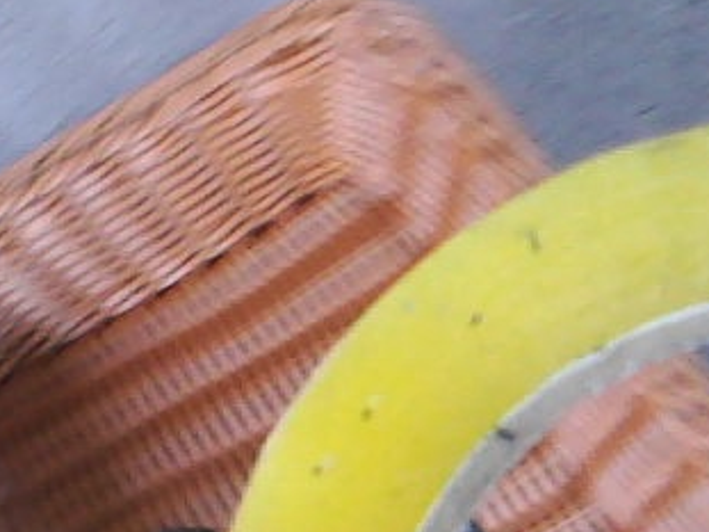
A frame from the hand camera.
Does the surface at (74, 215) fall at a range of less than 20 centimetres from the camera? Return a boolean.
false
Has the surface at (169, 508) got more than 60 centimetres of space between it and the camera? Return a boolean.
false
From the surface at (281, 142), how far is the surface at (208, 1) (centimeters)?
approx. 9.3 centimetres
